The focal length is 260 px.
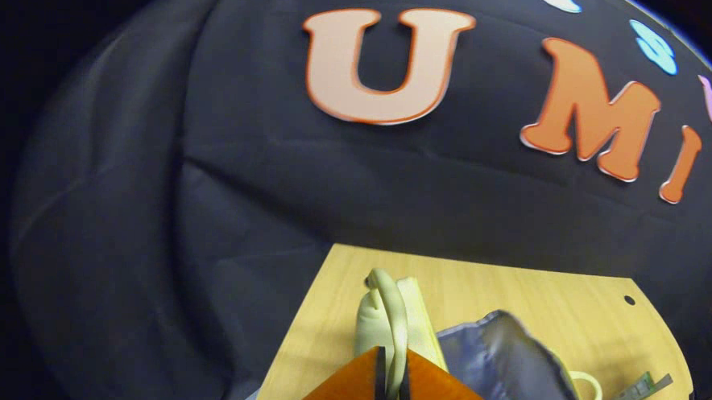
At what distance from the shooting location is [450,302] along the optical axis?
0.908ft

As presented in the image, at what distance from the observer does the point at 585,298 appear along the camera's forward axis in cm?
25.4

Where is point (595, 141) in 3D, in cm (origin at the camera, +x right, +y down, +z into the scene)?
(27.5, -9.9, 20.0)

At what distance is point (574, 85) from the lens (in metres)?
0.174

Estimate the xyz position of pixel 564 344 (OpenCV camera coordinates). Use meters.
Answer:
(0.250, 0.190, 0.186)

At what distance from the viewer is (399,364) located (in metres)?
0.095

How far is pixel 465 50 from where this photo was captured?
193 mm

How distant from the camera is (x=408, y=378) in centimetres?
8.5

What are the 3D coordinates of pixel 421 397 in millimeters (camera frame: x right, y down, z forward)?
(23, 86, 69)

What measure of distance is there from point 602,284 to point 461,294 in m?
0.304

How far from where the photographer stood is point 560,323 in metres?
0.220

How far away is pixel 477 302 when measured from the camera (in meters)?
0.276

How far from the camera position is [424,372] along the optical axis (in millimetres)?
90
